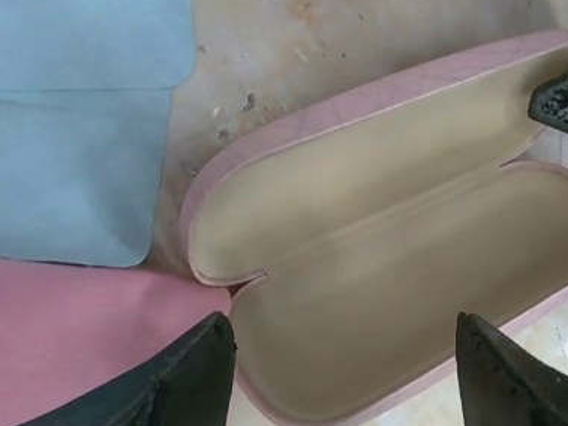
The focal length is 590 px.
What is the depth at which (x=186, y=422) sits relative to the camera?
10.6 cm

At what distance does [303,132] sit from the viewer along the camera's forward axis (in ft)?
0.522

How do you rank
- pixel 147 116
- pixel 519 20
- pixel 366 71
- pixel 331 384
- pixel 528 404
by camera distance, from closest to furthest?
pixel 528 404 < pixel 331 384 < pixel 147 116 < pixel 366 71 < pixel 519 20

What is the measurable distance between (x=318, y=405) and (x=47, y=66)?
0.412 ft

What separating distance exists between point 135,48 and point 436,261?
0.399ft

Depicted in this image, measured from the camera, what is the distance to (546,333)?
253 mm

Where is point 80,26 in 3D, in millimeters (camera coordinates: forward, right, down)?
(184, -60, -55)

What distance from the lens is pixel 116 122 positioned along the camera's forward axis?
189mm

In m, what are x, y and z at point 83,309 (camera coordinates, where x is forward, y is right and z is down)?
(0.166, -0.055, 0.027)

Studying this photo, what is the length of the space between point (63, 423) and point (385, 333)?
0.382ft

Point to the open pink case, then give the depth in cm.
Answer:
(408,239), 21.3 cm

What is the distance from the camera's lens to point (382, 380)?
166 millimetres

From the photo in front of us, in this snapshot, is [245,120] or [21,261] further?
[245,120]

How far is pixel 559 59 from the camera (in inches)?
7.78

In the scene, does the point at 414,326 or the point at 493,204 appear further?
the point at 493,204

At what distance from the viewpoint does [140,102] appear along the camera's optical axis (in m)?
0.191

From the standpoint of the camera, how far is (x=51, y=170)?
0.181 meters

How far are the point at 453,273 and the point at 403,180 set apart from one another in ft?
0.126
